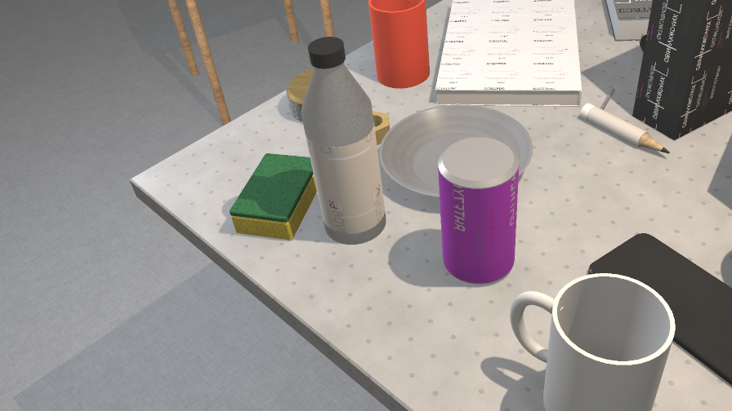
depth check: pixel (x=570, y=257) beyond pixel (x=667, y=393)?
yes
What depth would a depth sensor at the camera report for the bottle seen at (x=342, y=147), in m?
That's 0.598 m.
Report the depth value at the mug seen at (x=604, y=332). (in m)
Depth: 0.519 m.
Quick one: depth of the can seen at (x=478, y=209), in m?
I'd estimate 0.556 m.
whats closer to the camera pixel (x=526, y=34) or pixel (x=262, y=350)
Pixel (x=526, y=34).
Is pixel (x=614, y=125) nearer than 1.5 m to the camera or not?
yes
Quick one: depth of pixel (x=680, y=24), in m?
Looks like 0.671 m.
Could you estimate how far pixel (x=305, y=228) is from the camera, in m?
Somewhere near 0.703 m.
